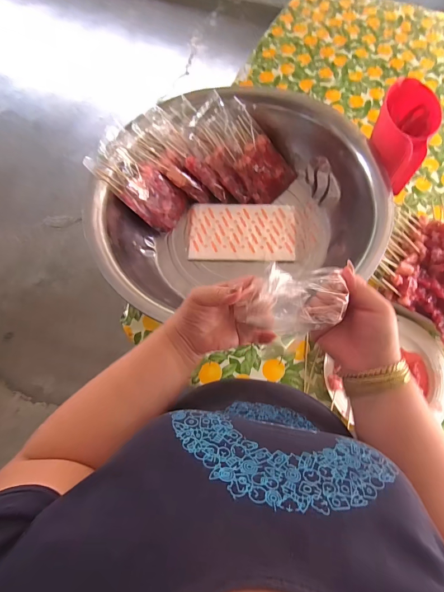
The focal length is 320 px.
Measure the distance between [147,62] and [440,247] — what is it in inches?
82.84

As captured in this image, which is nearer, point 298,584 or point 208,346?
point 298,584

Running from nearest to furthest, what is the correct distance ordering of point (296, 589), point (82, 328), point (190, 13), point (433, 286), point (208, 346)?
point (296, 589) < point (208, 346) < point (433, 286) < point (82, 328) < point (190, 13)

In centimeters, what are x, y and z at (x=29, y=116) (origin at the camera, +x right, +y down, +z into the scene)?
(-103.9, -97.5, 185.0)

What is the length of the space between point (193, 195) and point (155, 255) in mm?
179

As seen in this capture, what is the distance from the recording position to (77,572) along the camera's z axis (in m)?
0.157

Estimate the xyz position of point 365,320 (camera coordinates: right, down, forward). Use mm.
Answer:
(155, 27, 330)

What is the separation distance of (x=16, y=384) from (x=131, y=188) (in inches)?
43.59

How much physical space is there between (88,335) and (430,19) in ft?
5.723

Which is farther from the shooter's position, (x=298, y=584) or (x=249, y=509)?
(x=249, y=509)

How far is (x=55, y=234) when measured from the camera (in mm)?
1692

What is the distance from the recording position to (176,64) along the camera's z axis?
6.549ft

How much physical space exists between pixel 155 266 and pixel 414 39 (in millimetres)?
1104

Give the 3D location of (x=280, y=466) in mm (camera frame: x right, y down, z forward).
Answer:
(42, 121, 218)

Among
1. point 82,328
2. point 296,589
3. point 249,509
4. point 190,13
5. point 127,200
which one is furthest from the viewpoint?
point 190,13

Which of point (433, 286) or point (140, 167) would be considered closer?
point (433, 286)

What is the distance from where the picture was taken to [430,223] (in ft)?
2.174

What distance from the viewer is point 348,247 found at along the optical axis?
2.165ft

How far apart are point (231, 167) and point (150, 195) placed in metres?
0.204

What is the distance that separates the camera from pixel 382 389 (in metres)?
0.319

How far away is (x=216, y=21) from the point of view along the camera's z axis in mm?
2093

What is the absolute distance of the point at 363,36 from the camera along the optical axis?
3.322 ft

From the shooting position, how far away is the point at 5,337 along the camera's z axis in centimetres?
142.4
